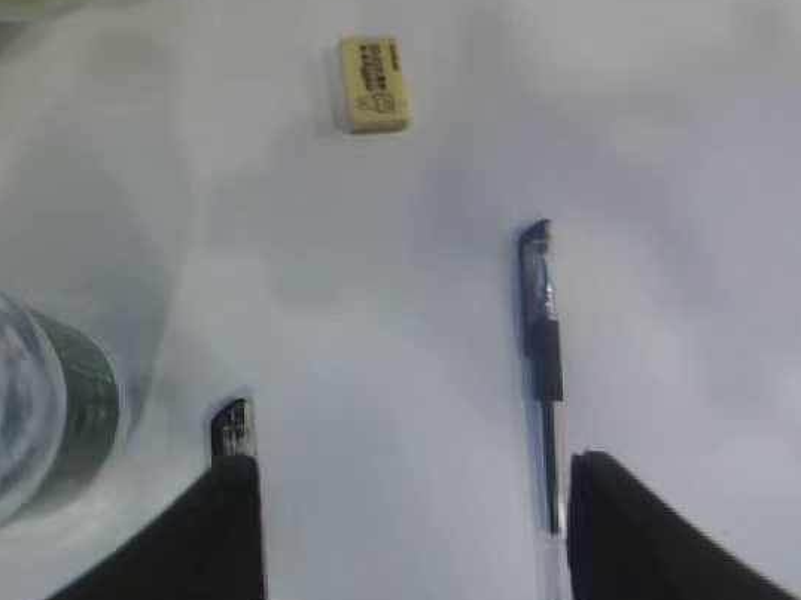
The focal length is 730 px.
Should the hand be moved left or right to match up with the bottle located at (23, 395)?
My answer: left.
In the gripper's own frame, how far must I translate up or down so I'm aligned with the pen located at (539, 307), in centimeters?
Move the gripper 2.3 cm down.
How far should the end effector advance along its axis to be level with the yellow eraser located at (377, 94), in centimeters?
Around 17.9 cm forward.
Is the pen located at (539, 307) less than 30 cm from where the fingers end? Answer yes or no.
yes
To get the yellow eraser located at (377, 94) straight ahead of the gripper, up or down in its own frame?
Go up.
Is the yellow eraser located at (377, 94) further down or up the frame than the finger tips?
In the frame, the yellow eraser located at (377, 94) appears further up.
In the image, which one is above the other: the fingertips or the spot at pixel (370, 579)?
In the image, the fingertips are above the spot at pixel (370, 579).
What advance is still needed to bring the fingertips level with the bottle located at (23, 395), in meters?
0.026 m.
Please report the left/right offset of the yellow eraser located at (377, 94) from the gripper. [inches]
Close to 0.5 in to the left.
